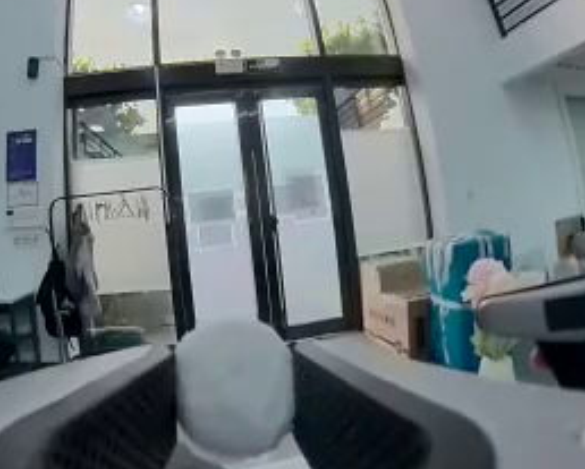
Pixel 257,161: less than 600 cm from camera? yes
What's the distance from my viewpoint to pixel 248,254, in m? Approximately 2.954 m.
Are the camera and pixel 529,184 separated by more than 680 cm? no
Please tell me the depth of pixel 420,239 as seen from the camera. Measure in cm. Roughly 340.6 cm.
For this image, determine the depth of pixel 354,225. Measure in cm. I'd estimate 319.7 cm.
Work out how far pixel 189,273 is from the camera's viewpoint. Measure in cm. About 282.3 cm.
